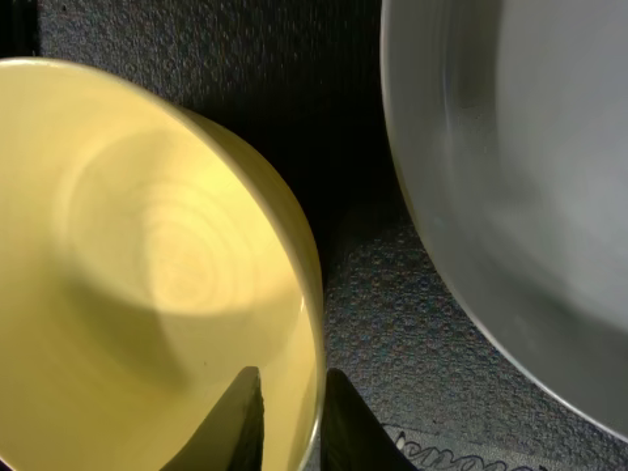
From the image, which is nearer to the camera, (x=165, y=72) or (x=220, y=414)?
(x=220, y=414)

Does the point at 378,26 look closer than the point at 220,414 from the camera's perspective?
No

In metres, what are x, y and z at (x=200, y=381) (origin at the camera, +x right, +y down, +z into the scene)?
(-0.038, 0.049, 0.141)

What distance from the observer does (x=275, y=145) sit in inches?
4.67

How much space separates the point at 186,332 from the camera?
0.462 feet

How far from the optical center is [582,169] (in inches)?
3.98

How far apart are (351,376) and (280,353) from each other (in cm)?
2.5

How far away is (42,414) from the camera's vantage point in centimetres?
12.1

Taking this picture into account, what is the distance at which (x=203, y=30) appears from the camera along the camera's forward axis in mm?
114

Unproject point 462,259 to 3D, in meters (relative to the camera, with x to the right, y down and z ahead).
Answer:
(0.034, 0.006, 0.101)

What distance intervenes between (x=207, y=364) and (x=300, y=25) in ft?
0.35

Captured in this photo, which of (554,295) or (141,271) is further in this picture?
(141,271)

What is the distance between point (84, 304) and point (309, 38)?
110 millimetres

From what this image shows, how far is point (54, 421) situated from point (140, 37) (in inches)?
4.61

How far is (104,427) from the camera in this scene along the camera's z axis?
128 millimetres

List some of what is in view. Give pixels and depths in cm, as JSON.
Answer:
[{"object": "yellow bowl", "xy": [104, 262], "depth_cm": 13.6}, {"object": "pale plate", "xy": [550, 170], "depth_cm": 10.3}]

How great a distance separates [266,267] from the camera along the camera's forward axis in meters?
0.13

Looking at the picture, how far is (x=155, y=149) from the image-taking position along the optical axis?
120 mm
